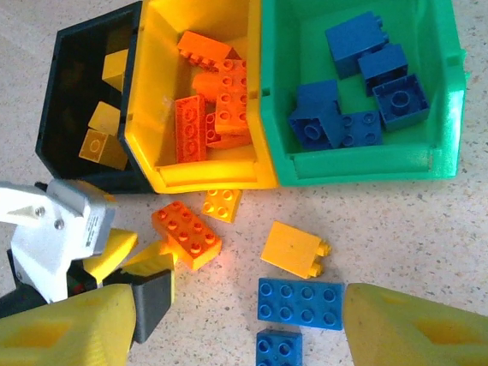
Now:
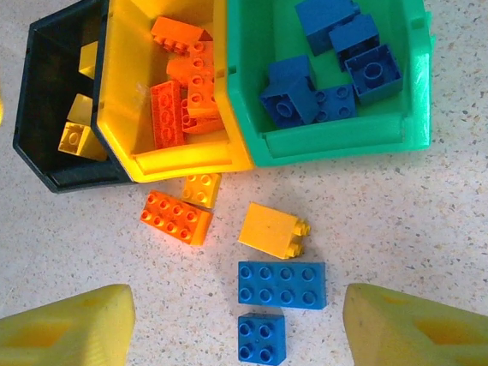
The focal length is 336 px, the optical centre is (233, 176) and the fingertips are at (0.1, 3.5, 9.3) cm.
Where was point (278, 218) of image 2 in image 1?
[301, 237]
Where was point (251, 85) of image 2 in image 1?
[281, 107]
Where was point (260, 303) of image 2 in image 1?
[280, 321]
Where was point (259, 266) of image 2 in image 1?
[280, 283]
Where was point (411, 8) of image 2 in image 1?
[447, 45]
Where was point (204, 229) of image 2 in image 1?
[223, 243]
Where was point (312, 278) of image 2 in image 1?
[333, 298]
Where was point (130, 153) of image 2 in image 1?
[154, 164]
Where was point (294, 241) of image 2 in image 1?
[317, 261]
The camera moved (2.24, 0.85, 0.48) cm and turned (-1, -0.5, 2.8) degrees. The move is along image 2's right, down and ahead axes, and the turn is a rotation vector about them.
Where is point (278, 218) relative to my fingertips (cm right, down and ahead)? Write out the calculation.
Match in image 1: (301, 237)
Lens distortion: small
Corrected for the turn = (301, 237) rotated by (1, 0.5, -2.8) degrees = (307, 228)
Disparity in x = 307 - 278 = 29 px
Pixels from centre = 307 - 233 = 74 px
Depth = (focal length * move right - pixels from centre * move ahead) / disparity = (336 * 2.24 - 74 * 0.48) / 29 = (752.64 - 35.52) / 29 = 717.12 / 29 = 24.7 cm
Right of the camera = (x - centre x) * depth / focal length = (278 - 233) * 24.7 / 336 = 3.3 cm
Down from the camera = (y - centre y) * depth / focal length = (218 - 176) * 24.7 / 336 = 3.1 cm
Offset = (right, down, depth) - fingertips = (3.3, 3.1, 24.7) - (0.1, 3.5, 9.3) = (3.2, -0.4, 15.4) cm
Between the fingers? no
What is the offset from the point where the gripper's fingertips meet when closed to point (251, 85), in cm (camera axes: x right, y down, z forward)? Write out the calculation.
Match in image 1: (281, 107)
Lens distortion: small
Corrected for the turn = (281, 107) rotated by (1, 0.5, -2.8) degrees = (281, 98)
Disparity in x = 281 - 251 = 30 px
Pixels from centre = 281 - 233 = 48 px
Depth = (focal length * move right - pixels from centre * move ahead) / disparity = (336 * 2.24 - 48 * 0.48) / 30 = (752.64 - 23.04) / 30 = 729.6 / 30 = 24.3 cm
Right of the camera = (x - centre x) * depth / focal length = (251 - 233) * 24.3 / 336 = 1.3 cm
Down from the camera = (y - centre y) * depth / focal length = (85 - 176) * 24.3 / 336 = -6.6 cm
Offset = (right, down, depth) - fingertips = (1.3, -6.6, 24.3) - (0.1, 3.5, 9.3) = (1.2, -10.1, 15.0) cm
Between the fingers? no
